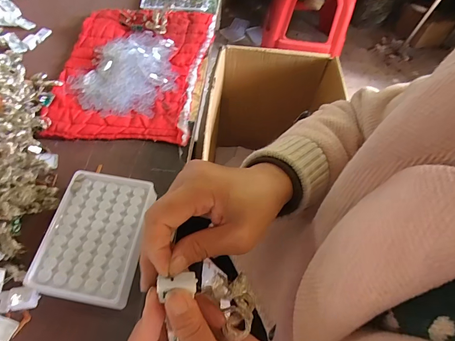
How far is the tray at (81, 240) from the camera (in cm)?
33.6
